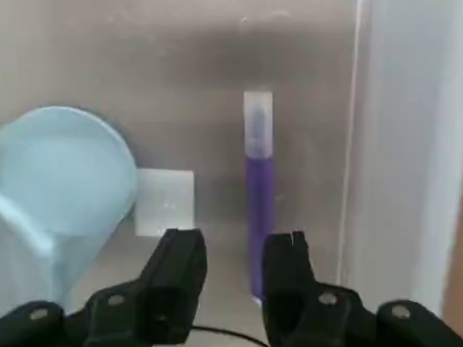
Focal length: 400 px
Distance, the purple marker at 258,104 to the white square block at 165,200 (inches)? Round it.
My estimate is 3 inches.
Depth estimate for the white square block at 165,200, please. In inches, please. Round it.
Close to 10 inches.
